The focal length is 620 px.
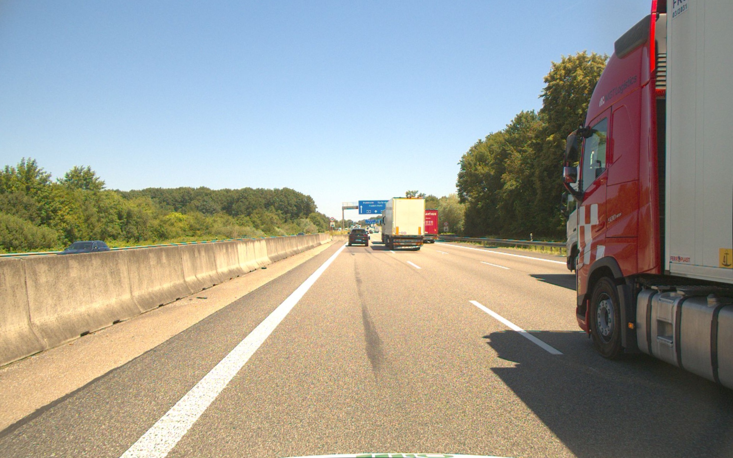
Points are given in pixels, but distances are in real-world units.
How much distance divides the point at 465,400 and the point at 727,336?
2.28 meters

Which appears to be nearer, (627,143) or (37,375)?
(37,375)

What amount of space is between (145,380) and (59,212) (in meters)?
80.2

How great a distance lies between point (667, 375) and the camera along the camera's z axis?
6.21 m

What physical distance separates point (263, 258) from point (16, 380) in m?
20.9

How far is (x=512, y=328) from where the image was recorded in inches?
383

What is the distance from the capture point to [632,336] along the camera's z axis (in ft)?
22.9

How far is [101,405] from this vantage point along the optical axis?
5286mm

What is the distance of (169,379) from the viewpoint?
6301 millimetres

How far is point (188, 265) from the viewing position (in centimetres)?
1526

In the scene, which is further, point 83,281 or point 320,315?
point 320,315

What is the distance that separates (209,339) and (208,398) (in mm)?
3114

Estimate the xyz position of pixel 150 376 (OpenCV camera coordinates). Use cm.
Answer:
(-231, 150, 641)

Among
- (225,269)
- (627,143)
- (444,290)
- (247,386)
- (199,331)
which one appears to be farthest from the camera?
(225,269)

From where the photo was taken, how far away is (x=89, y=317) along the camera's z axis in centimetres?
937

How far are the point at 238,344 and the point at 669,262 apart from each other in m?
5.29

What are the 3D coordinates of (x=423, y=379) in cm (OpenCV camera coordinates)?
(54, 152, 640)

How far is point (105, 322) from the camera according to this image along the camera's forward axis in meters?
9.76

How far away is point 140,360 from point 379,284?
10788 mm

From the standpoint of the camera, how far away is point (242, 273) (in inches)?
841

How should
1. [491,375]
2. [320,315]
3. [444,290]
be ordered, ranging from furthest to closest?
[444,290] > [320,315] > [491,375]

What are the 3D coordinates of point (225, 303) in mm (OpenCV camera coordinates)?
(-3070, 1567, 12899)
